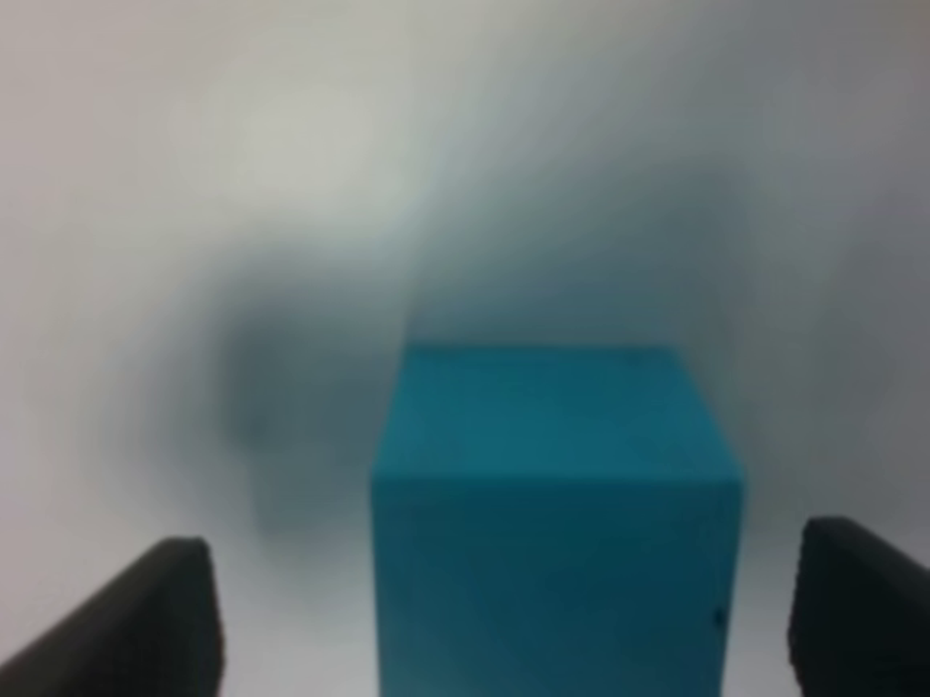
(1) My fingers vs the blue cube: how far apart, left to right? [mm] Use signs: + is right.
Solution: 5
